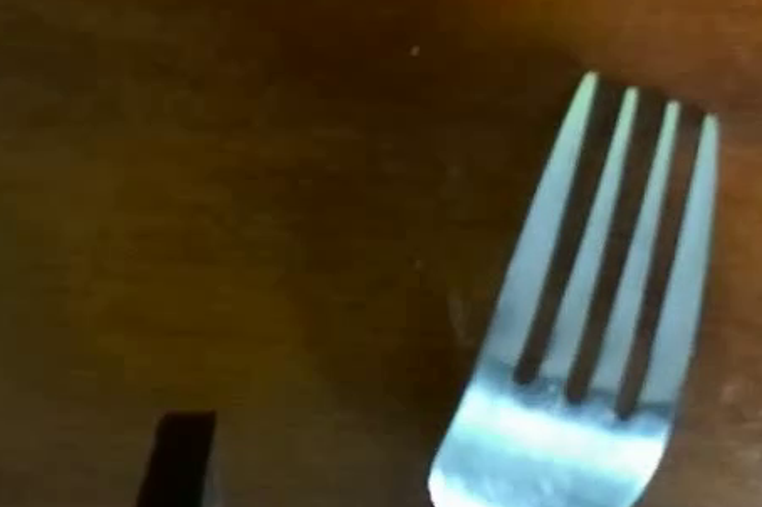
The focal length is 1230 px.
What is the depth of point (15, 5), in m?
0.159
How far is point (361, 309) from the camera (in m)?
0.171
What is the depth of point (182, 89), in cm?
16.2
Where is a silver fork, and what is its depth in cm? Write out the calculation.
Position in the image: (558, 457)
Endpoints: (470, 378), (663, 451)
Apparent size = sqrt((663 - 470)**2 + (451 - 378)**2) = 206 px
True size ~ 2.7 cm
Distance from the camera = focal length * true size / apparent size = 1230 * 2.7 / 206 = 16.1 cm
